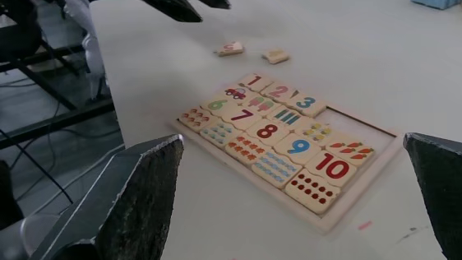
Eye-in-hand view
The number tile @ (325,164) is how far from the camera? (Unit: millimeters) I'd say 262 mm.
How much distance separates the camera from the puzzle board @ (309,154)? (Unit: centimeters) About 27.4 cm from the camera.
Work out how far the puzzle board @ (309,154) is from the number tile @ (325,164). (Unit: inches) Just about 0.7 in.
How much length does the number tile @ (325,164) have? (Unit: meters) Somewhere around 0.034 m.
